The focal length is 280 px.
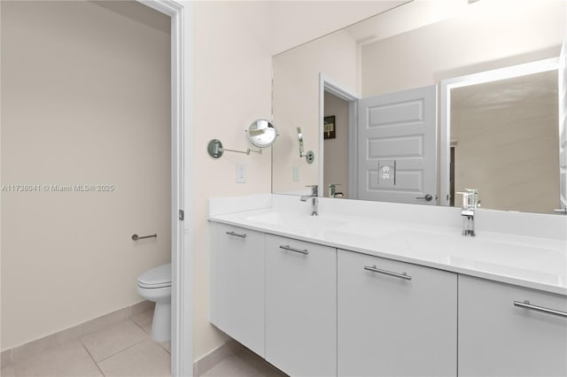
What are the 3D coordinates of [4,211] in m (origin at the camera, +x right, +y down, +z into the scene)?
(-1.65, 0.14, 1.64)

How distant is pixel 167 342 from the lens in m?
1.86

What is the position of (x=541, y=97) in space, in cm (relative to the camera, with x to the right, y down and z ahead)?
(102, -36, 110)

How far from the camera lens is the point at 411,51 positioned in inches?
55.8

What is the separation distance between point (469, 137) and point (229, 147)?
1252 millimetres

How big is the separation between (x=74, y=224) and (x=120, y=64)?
122 cm

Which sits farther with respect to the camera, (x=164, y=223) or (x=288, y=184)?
(x=164, y=223)

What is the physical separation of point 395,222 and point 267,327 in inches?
32.4

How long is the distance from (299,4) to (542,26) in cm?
130

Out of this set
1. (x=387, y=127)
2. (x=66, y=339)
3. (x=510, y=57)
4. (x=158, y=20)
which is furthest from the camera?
(x=158, y=20)

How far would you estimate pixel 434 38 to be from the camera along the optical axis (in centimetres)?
135

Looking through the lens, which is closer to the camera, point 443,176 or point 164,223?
point 443,176

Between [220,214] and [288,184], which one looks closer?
[220,214]

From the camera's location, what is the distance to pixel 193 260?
1534 mm

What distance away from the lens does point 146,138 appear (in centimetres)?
227

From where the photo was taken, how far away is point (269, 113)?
1983mm

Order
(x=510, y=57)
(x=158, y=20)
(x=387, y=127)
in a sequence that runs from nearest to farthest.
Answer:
(x=510, y=57) < (x=387, y=127) < (x=158, y=20)

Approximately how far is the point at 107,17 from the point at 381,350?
8.78ft

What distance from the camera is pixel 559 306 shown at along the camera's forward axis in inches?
25.7

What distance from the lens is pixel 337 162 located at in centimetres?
173

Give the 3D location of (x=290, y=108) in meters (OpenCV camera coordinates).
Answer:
(0.05, -0.56, 1.94)

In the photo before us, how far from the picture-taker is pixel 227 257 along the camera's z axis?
1.52 metres

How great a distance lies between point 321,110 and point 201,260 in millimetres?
1176
